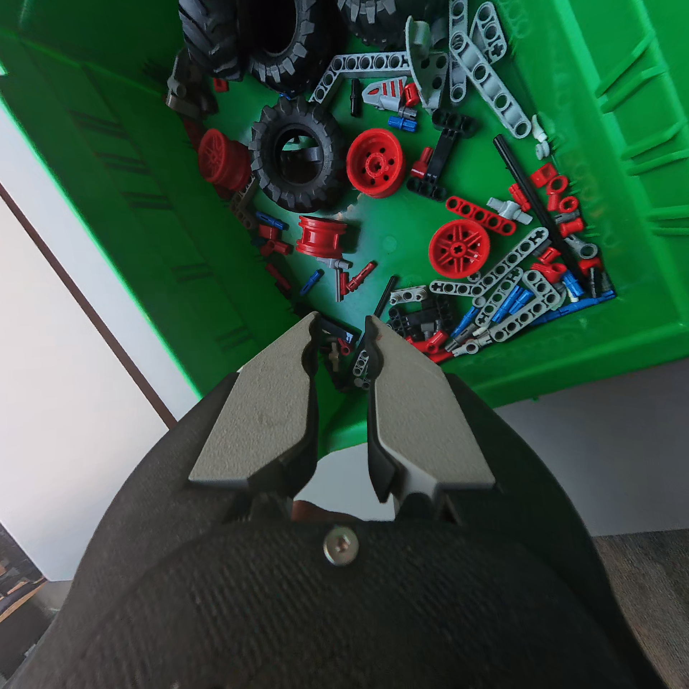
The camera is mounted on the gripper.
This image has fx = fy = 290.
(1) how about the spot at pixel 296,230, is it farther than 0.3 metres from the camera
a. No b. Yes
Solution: a
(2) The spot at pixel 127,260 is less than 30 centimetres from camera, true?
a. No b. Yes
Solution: b
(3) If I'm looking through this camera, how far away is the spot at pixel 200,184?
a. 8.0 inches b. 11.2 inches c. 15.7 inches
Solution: a
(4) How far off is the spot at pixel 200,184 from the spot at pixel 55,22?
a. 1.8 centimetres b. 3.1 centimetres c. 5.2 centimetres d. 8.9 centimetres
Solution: d
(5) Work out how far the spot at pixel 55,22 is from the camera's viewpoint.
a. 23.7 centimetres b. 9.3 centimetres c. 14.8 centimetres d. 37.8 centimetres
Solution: c
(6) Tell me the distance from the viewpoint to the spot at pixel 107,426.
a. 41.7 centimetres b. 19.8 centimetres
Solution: a
